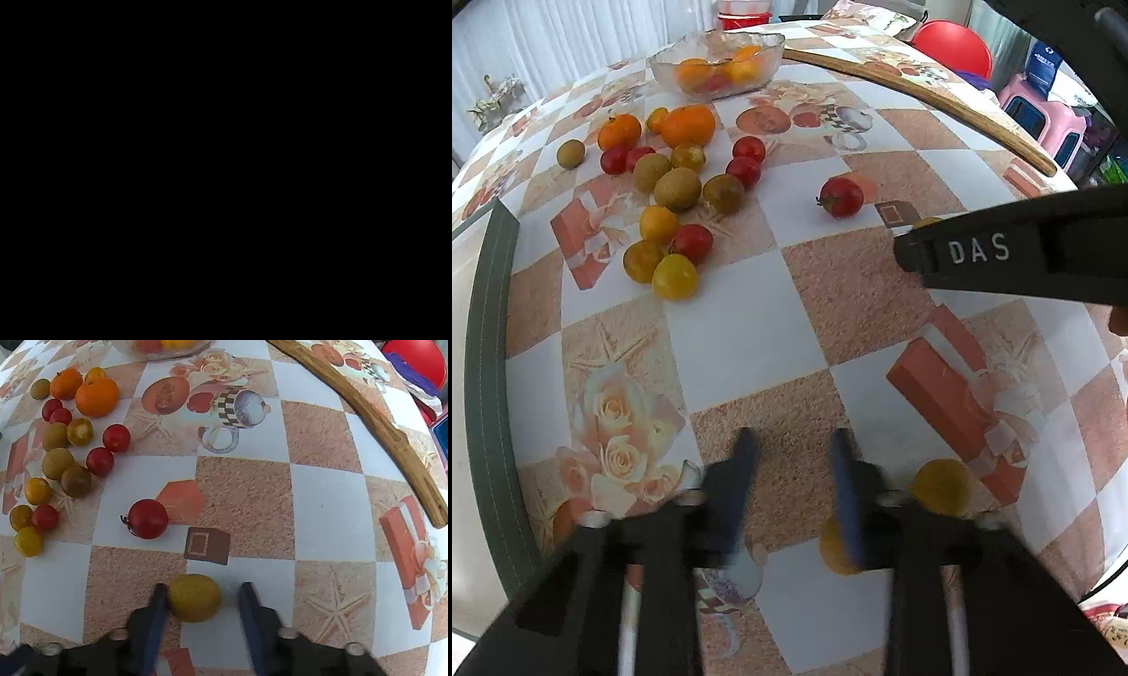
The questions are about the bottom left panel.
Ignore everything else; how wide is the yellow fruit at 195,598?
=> 1.1 inches, roughly.
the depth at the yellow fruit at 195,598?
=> Depth: 4.3 inches.
